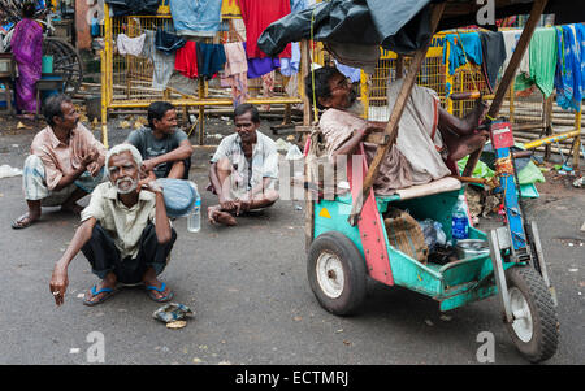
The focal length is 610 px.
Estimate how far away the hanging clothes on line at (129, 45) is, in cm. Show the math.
Endpoints: (116, 43), (144, 43)
Physical span ~ 37.6 cm
Span in pixels = 144 - 116 = 28 px
Distance from the camera = focal length * physical span / span in pixels = 610 * 37.6 / 28 = 819.1 cm
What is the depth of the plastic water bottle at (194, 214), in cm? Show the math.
Endpoints: (197, 196), (196, 232)
Physical span ~ 36.6 cm
Span in pixels = sqrt((197 - 196)**2 + (232 - 196)**2) = 36 px
Distance from the camera = focal length * physical span / span in pixels = 610 * 36.6 / 36 = 620.2 cm
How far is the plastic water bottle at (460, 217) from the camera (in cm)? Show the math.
Endpoints: (460, 194), (460, 239)
Physical span ~ 31.5 cm
Span in pixels = 239 - 194 = 45 px
Distance from the camera = focal length * physical span / span in pixels = 610 * 31.5 / 45 = 427.0 cm
